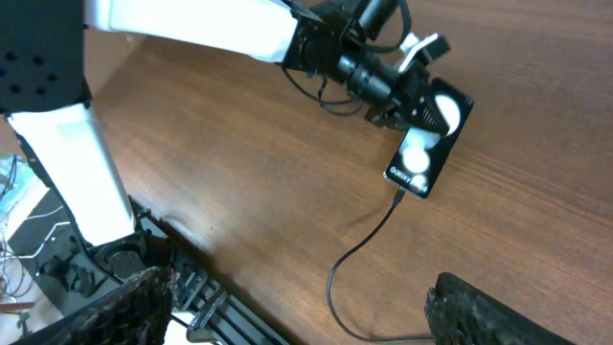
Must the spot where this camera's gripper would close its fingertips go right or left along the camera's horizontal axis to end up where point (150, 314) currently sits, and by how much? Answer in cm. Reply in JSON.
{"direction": "left", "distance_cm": 4.1}

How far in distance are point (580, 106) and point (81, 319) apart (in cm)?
57.3

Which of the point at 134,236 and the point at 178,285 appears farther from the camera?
the point at 178,285

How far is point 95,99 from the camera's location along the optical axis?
837mm

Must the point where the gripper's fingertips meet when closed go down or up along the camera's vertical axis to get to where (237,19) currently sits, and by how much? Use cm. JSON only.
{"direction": "up", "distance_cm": 17.1}

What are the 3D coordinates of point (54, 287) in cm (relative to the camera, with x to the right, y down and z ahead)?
(-46.7, 21.5, 57.6)

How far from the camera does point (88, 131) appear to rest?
0.912ft

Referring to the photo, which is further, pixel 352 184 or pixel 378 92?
pixel 352 184

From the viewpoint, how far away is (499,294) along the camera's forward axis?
366mm

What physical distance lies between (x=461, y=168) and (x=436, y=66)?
0.641 ft

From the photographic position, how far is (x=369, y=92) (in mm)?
388

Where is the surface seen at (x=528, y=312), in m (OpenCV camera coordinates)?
(0.255, 0.160, 0.350)

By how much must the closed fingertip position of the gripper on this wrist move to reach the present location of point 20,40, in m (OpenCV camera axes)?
(-0.180, -0.118, 0.102)

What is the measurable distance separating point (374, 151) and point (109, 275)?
1.346 ft

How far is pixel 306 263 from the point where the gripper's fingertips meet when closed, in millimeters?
378

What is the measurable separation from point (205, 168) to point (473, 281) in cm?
47.8

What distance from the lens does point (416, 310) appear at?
1.273 ft

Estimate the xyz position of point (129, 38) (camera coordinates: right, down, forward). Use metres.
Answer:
(-0.485, -0.371, 0.859)

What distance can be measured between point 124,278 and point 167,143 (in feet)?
1.08

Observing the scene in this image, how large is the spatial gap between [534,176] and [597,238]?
93mm

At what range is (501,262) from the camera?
0.38 m

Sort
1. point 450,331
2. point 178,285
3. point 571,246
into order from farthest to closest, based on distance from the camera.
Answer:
point 178,285, point 571,246, point 450,331

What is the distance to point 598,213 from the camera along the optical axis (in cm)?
36.9

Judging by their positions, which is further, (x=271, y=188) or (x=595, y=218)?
(x=271, y=188)

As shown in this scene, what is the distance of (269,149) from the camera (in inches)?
22.39

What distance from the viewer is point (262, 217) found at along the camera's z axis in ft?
1.69

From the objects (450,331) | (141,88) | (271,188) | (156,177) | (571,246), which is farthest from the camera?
(141,88)
